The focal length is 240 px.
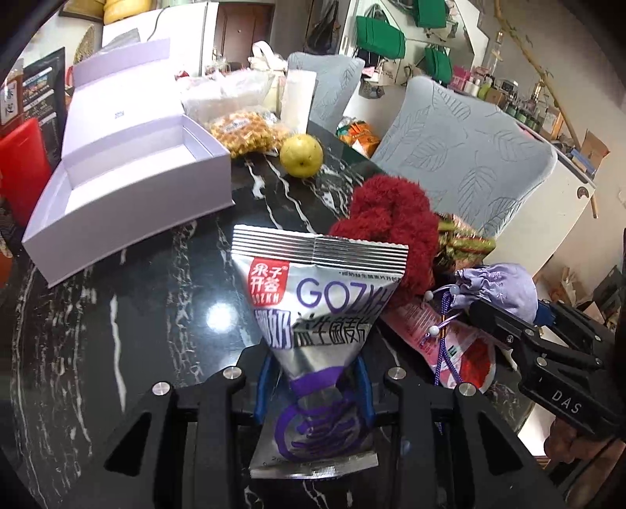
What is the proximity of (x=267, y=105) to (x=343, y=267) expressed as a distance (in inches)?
22.42

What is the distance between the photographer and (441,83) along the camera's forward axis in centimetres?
169.4

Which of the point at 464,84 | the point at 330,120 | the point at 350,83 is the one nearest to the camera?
the point at 350,83

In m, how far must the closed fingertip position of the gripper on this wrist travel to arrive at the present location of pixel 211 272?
0.09

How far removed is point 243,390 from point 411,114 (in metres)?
0.68

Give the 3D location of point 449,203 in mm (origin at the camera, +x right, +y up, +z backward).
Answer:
(305, 136, -456)

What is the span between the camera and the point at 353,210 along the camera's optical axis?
152mm

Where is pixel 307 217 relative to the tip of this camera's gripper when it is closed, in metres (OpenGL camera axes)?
(-0.003, 0.082, -0.106)

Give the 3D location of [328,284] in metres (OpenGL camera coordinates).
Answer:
(0.005, -0.006, -0.075)

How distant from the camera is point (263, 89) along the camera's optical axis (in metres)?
0.32

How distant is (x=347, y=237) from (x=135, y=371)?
0.517ft

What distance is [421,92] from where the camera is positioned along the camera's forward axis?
1.528ft

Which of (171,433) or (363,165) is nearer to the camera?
(171,433)

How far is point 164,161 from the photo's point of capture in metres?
0.28

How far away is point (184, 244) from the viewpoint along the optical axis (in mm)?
188

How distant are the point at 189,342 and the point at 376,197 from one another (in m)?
0.15

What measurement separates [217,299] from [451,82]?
188.4cm

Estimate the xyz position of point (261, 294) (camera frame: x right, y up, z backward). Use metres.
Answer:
(-0.015, -0.009, -0.072)

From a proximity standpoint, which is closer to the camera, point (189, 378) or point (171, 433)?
point (171, 433)

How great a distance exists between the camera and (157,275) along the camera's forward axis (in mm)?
162

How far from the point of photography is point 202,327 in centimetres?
14.3

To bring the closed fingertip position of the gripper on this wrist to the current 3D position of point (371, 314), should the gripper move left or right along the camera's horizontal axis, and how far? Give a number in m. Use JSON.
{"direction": "right", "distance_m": 0.022}

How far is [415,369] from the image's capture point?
14.4cm

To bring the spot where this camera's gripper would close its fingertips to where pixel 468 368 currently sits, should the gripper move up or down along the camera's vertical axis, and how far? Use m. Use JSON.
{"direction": "down", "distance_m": 0.041}

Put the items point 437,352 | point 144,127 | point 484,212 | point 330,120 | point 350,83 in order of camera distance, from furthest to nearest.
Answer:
point 330,120 > point 350,83 > point 484,212 > point 144,127 > point 437,352

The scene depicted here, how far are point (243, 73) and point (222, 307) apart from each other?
0.40 m

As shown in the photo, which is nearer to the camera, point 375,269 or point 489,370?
point 375,269
